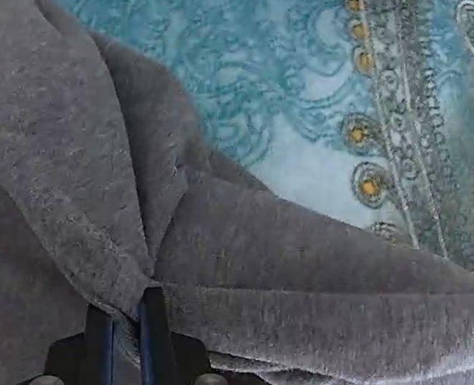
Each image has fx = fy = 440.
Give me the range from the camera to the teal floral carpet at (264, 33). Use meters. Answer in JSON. {"result_m": 0.218}
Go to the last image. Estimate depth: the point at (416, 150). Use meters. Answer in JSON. {"result_m": 0.225}
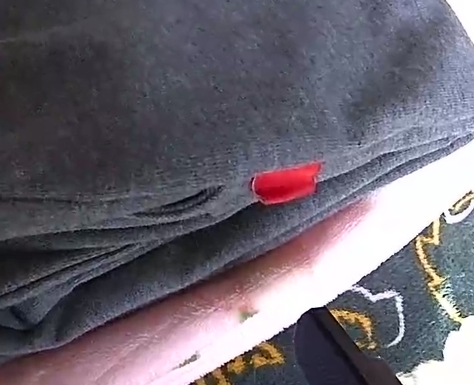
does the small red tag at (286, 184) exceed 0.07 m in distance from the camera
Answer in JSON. {"result": true}
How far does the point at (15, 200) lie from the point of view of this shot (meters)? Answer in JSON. {"result_m": 0.094}
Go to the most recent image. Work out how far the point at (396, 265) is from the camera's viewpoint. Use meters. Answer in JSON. {"result_m": 0.204}
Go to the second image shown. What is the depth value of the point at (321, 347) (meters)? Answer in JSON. {"result_m": 0.099}
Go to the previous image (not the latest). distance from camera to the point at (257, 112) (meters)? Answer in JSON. {"result_m": 0.212}
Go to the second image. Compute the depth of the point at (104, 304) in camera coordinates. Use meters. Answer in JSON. {"result_m": 0.134}
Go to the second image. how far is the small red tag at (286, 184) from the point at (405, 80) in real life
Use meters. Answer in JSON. {"result_m": 0.054}
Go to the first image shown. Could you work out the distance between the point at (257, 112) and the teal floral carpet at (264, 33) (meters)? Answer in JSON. {"result_m": 0.043}
